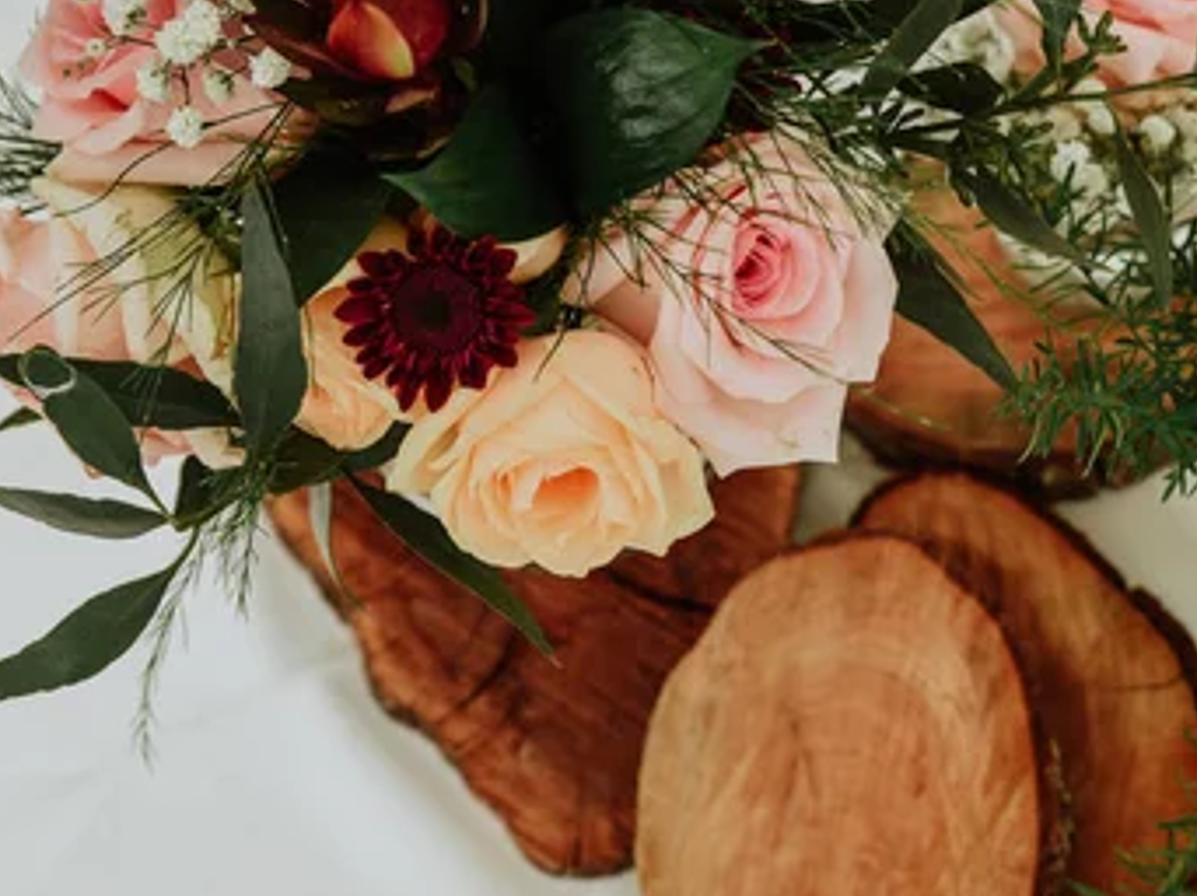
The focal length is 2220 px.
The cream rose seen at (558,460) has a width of 0.068 m.
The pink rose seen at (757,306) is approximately 0.069 m in width.
